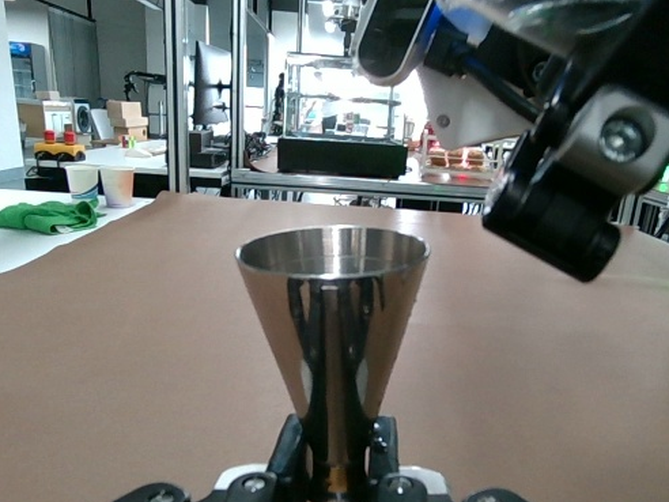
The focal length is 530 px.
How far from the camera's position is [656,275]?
87.2 cm

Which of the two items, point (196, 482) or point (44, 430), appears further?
point (44, 430)

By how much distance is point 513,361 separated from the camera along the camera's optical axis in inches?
20.94

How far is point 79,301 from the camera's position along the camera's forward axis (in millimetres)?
638

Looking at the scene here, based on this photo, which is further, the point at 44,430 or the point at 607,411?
the point at 607,411

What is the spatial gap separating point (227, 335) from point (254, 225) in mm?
532

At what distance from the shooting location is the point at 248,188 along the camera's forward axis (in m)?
1.931

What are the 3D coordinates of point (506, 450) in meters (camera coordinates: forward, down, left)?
(0.384, 0.151, -0.130)

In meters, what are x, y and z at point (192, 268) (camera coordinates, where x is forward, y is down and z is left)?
(0.784, 0.026, 0.205)

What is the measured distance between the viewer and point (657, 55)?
15.4cm

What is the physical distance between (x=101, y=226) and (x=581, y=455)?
944 mm

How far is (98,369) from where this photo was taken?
482mm

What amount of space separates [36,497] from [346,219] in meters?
0.919

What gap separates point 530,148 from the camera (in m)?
0.183

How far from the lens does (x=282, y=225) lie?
42.96 inches

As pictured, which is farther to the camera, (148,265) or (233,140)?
(233,140)

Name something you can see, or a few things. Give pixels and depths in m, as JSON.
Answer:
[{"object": "steel cup", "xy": [332, 328], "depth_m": 0.118}]

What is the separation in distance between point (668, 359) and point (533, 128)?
0.480m
